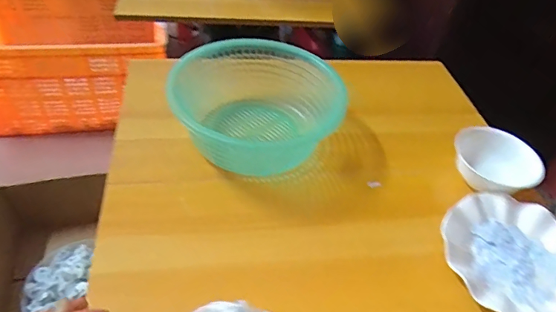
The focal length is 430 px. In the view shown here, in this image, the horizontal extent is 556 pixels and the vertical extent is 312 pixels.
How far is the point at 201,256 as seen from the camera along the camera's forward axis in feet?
1.702

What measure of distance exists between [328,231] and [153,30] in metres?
0.872

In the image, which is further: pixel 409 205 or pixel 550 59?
pixel 550 59

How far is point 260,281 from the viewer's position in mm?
504

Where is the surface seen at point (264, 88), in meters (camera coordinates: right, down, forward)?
(-0.022, -0.113, 0.713)

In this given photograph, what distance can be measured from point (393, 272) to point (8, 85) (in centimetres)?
118.6

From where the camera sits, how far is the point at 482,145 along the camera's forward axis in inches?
24.19

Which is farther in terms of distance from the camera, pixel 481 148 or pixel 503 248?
pixel 481 148

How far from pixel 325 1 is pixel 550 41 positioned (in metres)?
0.559

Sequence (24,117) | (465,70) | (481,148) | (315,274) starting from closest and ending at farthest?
(315,274), (481,148), (465,70), (24,117)

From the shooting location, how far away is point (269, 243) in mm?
532

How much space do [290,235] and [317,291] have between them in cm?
7.7

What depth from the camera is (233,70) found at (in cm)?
66.8

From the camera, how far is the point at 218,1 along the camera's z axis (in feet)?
3.338

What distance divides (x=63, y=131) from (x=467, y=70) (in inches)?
47.63

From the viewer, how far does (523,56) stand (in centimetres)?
102.0

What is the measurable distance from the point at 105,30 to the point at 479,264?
4.897 ft

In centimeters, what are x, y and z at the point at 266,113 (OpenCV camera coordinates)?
(-1.9, -6.9, 68.7)

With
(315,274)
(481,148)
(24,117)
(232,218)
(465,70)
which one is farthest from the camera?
(24,117)

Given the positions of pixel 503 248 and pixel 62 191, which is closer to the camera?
pixel 503 248

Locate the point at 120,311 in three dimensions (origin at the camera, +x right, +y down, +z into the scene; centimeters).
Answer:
(-17.6, 17.4, 47.4)

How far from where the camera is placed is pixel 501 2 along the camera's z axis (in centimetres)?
94.5

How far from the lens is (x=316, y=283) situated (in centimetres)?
49.9
